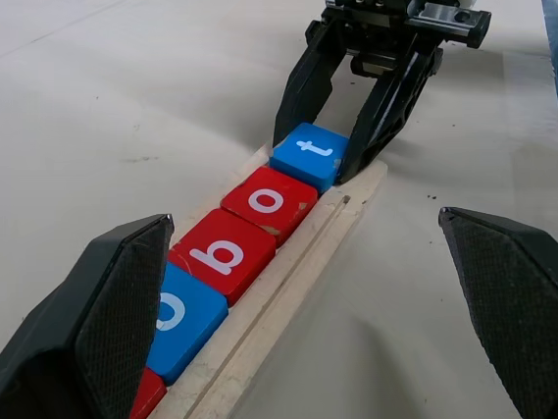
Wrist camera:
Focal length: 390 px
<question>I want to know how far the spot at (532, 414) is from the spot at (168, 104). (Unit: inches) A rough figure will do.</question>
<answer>9 in</answer>
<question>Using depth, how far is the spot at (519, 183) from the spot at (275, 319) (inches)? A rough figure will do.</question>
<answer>5 in</answer>
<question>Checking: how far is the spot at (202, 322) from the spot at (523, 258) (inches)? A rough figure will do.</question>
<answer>4 in</answer>
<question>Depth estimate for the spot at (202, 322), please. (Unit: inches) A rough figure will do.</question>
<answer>5 in</answer>
